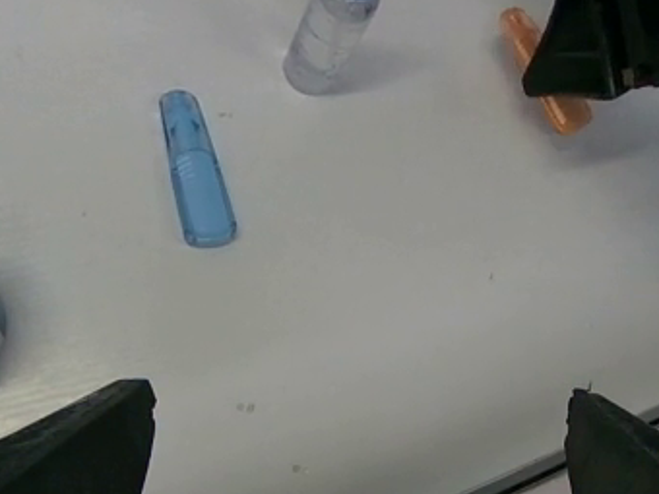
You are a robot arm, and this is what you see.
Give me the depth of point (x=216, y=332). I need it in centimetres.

39.3

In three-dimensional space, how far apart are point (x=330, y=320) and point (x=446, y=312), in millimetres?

69

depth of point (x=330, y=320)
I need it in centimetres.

41.1

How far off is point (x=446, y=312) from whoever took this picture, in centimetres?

43.1

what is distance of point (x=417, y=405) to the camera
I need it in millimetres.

410

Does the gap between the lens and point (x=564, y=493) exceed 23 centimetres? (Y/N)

Y

